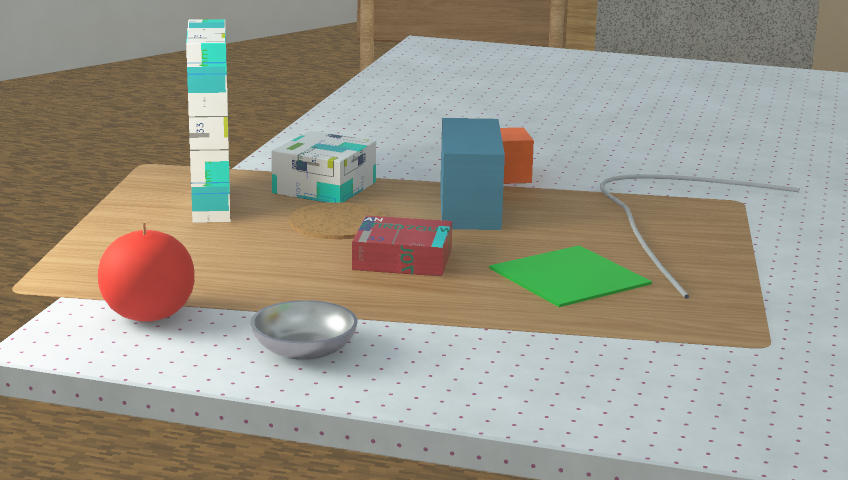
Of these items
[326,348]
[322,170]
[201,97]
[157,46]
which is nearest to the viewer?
[326,348]

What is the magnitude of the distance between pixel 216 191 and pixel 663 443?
574mm

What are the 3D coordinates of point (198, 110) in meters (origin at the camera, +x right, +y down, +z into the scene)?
(-0.214, -0.123, 1.442)

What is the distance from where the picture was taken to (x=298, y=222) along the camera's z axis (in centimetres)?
147.8

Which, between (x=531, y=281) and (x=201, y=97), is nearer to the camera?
(x=531, y=281)

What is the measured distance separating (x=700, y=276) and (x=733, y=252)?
2.98 inches

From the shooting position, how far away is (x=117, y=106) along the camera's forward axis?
4594 mm

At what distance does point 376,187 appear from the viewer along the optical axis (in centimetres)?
159.5

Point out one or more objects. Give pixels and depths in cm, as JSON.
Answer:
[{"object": "box", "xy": [323, 167], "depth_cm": 153.4}]

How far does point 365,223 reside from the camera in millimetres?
1406

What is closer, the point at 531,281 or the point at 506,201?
the point at 531,281

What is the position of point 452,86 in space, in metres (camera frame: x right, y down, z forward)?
(0.037, -0.201, 1.990)

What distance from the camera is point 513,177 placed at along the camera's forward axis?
5.298ft

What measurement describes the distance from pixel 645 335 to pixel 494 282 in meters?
0.162

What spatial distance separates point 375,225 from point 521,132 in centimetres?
29.0

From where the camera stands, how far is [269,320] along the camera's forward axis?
1.228 m

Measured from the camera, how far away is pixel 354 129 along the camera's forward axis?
1.795m

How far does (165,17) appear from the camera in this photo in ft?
17.025
